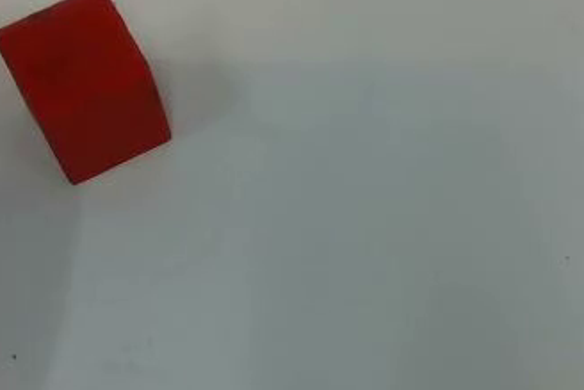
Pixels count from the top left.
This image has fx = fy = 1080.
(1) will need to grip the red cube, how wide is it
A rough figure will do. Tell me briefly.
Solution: Roughly 5 cm.
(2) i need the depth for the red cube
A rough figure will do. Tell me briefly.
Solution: It's 43 cm away.
